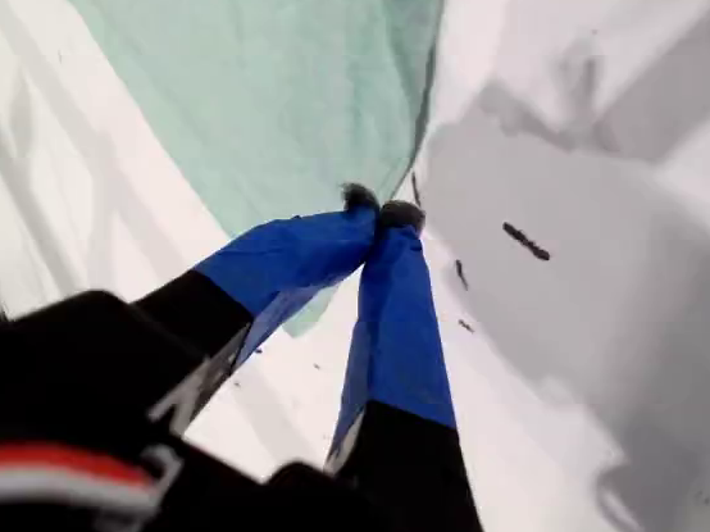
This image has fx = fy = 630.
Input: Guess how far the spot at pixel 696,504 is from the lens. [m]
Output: about 0.185 m
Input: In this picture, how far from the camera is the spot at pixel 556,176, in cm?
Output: about 18.6 cm
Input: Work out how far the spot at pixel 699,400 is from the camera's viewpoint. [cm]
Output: about 17.6 cm
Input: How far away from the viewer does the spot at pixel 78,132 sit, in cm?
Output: about 41.0 cm
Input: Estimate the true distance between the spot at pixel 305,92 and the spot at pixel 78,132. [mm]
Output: about 227 mm
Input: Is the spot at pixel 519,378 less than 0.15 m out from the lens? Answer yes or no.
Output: no
